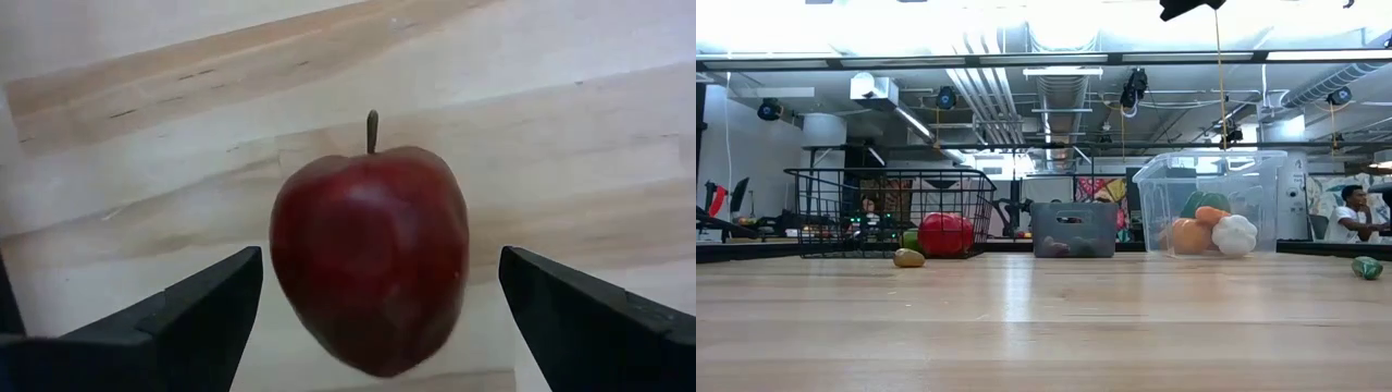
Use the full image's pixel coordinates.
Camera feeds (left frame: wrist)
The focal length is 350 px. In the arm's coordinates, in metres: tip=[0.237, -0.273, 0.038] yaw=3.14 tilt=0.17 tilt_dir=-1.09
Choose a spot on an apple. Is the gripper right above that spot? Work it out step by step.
Apple: pixel (370, 256)
Going straight down, the gripper lands at: (383, 261)
Offset right in the image ≈ -0.004 m
Offset up in the image ≈ 0.008 m
Image right, in the arm's axes = (cos(yaw), sin(yaw)) = (cos(3.14), sin(3.14)) = (-1.000, 0.002)
Image up, in the arm's axes = (-sin(yaw), cos(yaw)) = (-0.002, -1.000)
Move = offset right · image right + offset up · image up = -0.004 · (-1.000, 0.002) + 0.008 · (-0.002, -1.000) = (0.004, -0.008) m
New position = tip + move = (0.237, -0.273) + (0.004, -0.008) = (0.241, -0.281) m
Distance to move = √(0.004² + (-0.008)²) = 0.009 m
Lined up (within 0.02 m)? 0.009 < 0.02, so yes
